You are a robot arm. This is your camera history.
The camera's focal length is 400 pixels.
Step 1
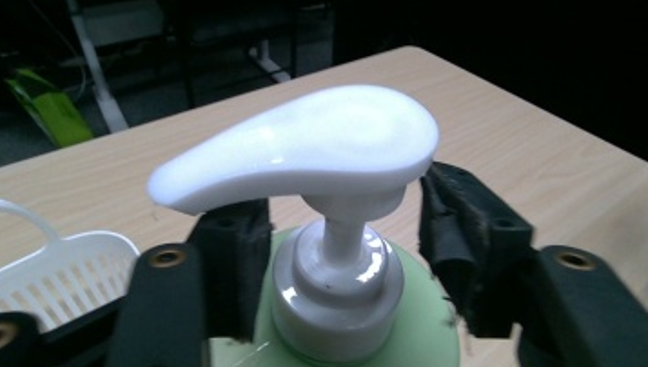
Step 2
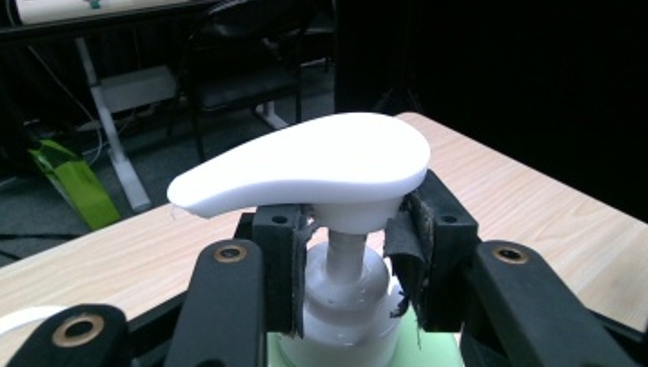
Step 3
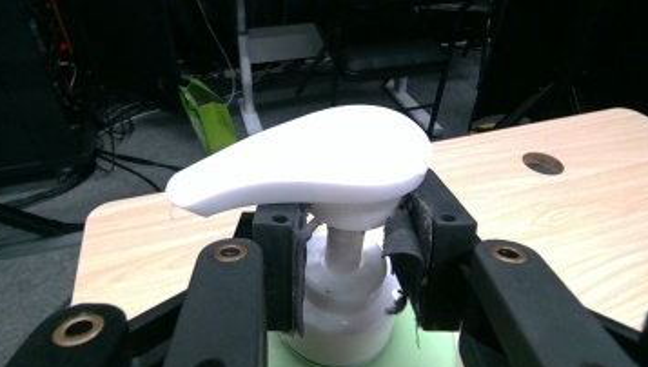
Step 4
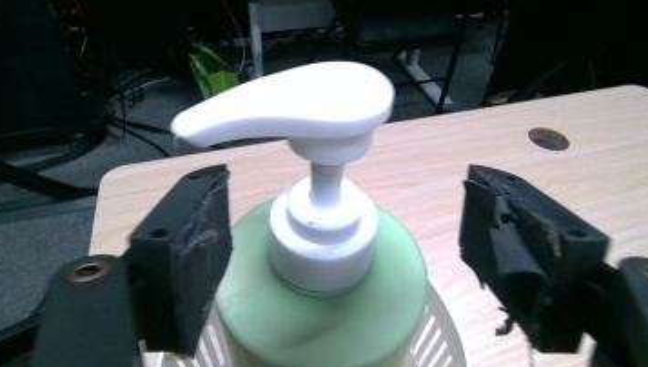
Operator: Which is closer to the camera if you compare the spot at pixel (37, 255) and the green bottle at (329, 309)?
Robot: The green bottle at (329, 309)
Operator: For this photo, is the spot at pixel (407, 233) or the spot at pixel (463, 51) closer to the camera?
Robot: The spot at pixel (407, 233)
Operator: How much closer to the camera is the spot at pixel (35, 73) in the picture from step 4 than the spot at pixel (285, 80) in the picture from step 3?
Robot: 83.5 centimeters
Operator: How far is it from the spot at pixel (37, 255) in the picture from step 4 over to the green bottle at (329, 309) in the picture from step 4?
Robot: 127.2 centimeters
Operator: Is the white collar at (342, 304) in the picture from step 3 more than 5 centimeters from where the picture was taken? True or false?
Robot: True
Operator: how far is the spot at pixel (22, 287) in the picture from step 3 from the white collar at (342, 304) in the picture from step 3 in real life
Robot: 128.9 centimeters
